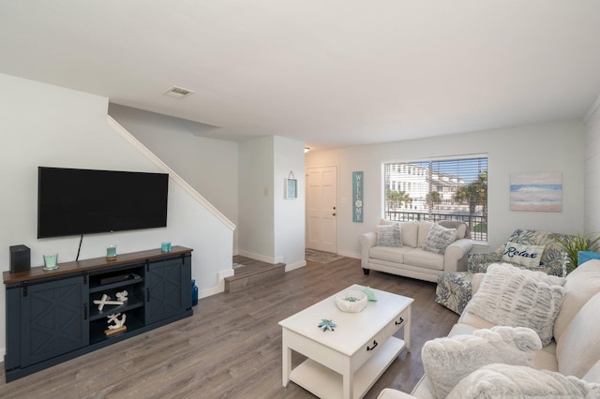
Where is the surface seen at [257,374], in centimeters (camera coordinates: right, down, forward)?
(-34, 140, 212)

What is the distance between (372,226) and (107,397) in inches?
190

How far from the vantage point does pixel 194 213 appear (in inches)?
143

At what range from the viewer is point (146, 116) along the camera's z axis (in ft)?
13.8

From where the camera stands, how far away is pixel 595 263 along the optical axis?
1900 millimetres

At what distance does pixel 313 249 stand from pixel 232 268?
2.94 metres

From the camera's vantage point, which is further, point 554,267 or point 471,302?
point 554,267

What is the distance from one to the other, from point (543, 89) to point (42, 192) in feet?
15.8

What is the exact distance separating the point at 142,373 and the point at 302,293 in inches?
83.1

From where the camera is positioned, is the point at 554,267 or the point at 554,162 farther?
the point at 554,162

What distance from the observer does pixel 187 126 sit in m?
4.80

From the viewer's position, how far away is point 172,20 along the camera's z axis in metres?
1.57

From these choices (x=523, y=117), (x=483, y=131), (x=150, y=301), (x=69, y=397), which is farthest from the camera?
(x=483, y=131)

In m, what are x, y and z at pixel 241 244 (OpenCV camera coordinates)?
(-1.21, 0.94, 5.49)

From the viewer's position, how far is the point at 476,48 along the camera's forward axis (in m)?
1.86

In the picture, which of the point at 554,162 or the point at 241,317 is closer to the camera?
the point at 241,317

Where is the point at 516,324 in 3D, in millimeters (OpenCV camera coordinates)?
(1398, 809, 1715)

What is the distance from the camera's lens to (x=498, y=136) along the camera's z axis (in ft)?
13.8

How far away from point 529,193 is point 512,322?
3.15 meters

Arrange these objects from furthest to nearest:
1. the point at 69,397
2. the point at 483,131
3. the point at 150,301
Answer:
the point at 483,131 → the point at 150,301 → the point at 69,397

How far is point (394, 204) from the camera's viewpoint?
552 cm

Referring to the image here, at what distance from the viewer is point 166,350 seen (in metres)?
2.43

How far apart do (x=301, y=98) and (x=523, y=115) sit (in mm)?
2991
